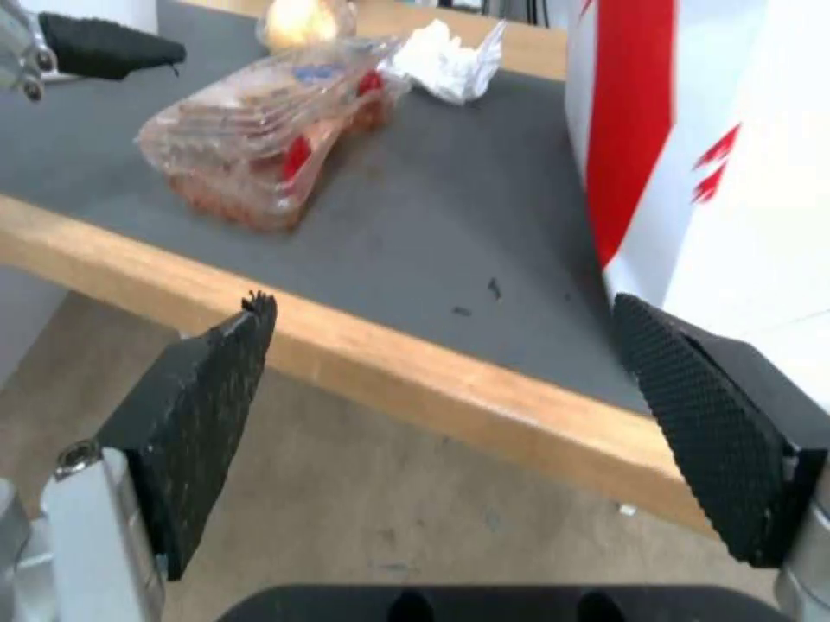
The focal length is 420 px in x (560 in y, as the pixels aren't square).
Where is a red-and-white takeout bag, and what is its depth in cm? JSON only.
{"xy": [699, 98], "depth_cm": 16.2}
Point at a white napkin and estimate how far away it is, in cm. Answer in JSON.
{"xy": [454, 72], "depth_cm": 42.7}
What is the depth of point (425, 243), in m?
0.269
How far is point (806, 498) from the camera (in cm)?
7.2
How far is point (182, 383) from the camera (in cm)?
8.8
